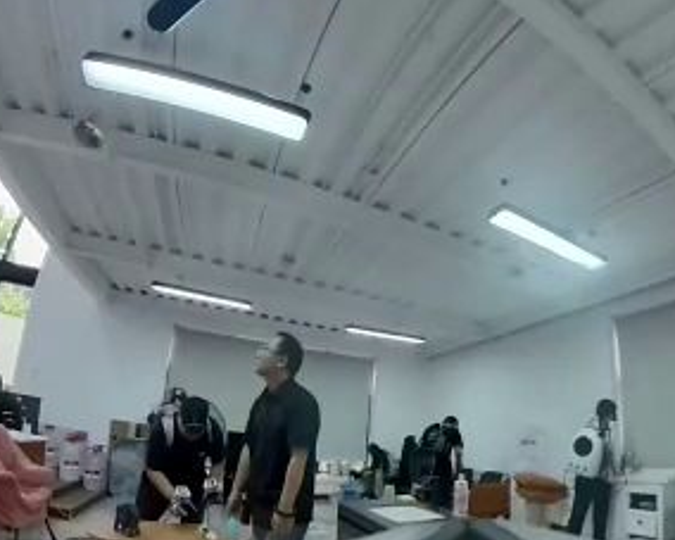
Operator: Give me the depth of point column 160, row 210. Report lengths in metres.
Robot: around 3.47 metres
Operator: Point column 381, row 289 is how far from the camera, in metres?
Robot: around 4.39 metres
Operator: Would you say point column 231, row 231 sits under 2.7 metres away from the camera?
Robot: no
